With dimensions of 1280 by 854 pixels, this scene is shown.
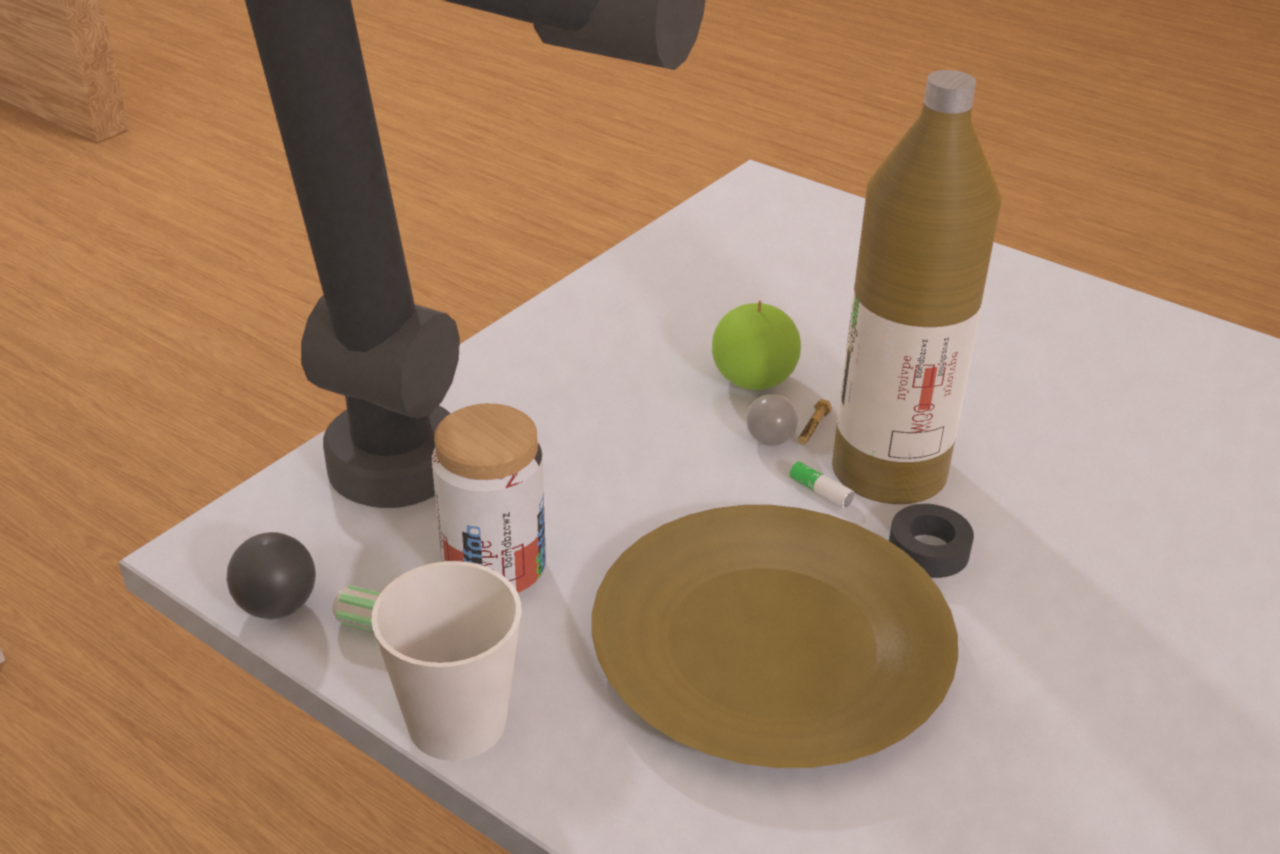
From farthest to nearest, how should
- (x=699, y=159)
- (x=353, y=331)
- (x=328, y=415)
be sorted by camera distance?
(x=699, y=159) → (x=328, y=415) → (x=353, y=331)

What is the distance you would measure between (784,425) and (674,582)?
17.6 cm

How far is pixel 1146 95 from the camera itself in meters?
3.296

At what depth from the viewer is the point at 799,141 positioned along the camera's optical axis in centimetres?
306.7

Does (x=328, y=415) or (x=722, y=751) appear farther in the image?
(x=328, y=415)

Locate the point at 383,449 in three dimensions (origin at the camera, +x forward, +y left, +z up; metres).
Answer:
(1.000, 0.184, -0.016)

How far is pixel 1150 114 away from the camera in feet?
10.534

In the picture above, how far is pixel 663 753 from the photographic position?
32.90 inches

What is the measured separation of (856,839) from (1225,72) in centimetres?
313.6

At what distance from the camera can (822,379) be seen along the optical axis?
1150 mm

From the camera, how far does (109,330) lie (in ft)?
7.949

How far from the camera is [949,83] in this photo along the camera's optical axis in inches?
34.11

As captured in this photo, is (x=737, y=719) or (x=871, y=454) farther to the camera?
(x=871, y=454)

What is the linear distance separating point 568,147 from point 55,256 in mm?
1067

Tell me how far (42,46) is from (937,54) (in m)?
2.079

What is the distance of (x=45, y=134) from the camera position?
119.39 inches

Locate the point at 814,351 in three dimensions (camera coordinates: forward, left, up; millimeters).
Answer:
(1183, -148, 64)
